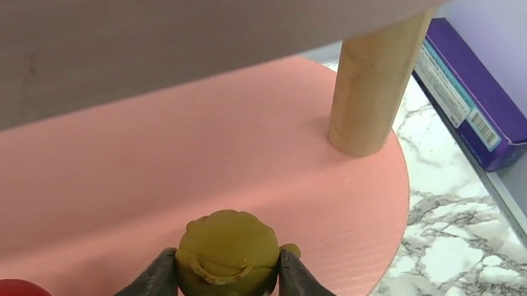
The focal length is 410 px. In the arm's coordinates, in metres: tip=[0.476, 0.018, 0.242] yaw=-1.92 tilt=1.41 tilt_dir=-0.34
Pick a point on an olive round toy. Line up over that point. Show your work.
Olive round toy: pixel (228, 252)
Spot straight below the gripper: (229, 262)
Gap right in the image ~ 0.002 m
Gap up in the image ~ -0.002 m
Image right, in the arm's axes = (cos(yaw), sin(yaw)) = (cos(-1.92), sin(-1.92)) = (-0.342, -0.940)
Image up, in the arm's axes = (-sin(yaw), cos(yaw)) = (0.940, -0.342)
Move = gap right * image right + gap up * image up = 0.002 * (-0.342, -0.940) + (-0.002) * (0.940, -0.342) = (-0.003, -0.001) m
Target = tip + move = (0.476, 0.018) + (-0.003, -0.001) = (0.473, 0.017) m
Length of the move = sqrt((-0.003)**2 + (-0.001)**2) = 0.003 m
Lined up already (within 0.02 m)? 0.003 < 0.02, so yes
